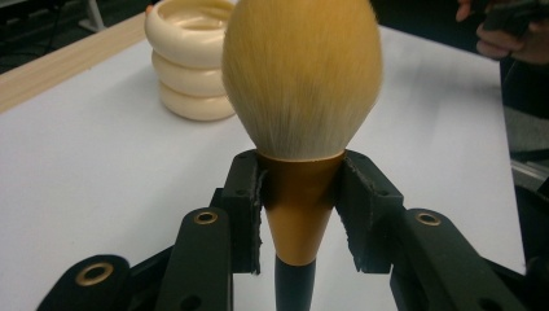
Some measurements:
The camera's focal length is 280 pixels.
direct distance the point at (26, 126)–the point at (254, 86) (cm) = 31.1
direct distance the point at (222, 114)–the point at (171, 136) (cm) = 5.7
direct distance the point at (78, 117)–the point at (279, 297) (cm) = 28.4
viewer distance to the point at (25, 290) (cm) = 18.8
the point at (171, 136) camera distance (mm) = 292
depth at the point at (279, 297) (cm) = 13.2
